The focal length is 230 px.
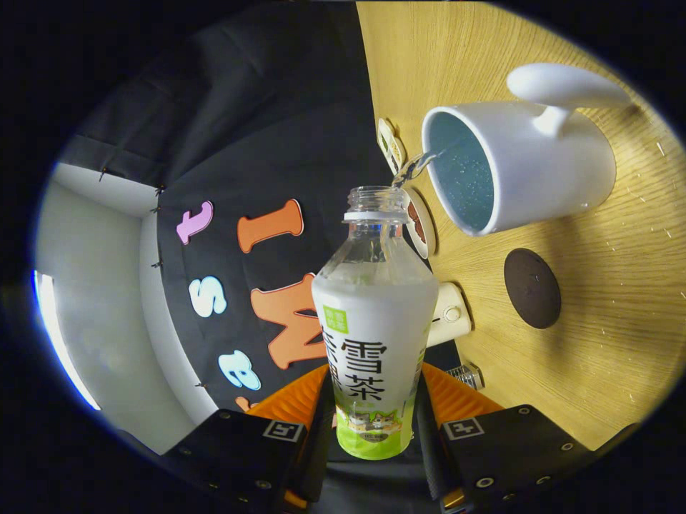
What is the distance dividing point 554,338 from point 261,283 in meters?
0.87

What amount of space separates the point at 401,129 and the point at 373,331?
520mm

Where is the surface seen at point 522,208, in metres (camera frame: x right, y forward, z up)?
(0.068, 0.069, 0.023)

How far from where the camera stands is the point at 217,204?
965mm

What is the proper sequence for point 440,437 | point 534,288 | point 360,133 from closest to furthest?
point 440,437
point 534,288
point 360,133

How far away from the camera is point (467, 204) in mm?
103

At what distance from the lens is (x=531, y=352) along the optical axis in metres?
0.18

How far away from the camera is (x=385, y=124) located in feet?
1.65

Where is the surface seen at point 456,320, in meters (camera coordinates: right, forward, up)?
(0.204, 0.377, -0.133)

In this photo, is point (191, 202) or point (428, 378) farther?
point (191, 202)

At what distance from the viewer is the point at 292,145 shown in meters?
0.88

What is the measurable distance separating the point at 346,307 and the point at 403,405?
8.0 cm

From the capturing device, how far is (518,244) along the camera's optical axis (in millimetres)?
182

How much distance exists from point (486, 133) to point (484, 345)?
1.396 feet

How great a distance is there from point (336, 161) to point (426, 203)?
1.609 ft

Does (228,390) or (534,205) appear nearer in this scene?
(534,205)

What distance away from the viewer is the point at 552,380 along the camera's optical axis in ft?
0.44

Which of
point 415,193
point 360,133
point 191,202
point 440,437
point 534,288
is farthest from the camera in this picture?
point 191,202

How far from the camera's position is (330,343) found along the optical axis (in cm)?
10.0

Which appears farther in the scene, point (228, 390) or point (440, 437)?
point (228, 390)

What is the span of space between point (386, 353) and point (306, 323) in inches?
28.72

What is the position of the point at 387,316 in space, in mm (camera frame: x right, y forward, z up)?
(16, 84, -26)

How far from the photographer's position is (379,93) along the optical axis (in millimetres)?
465
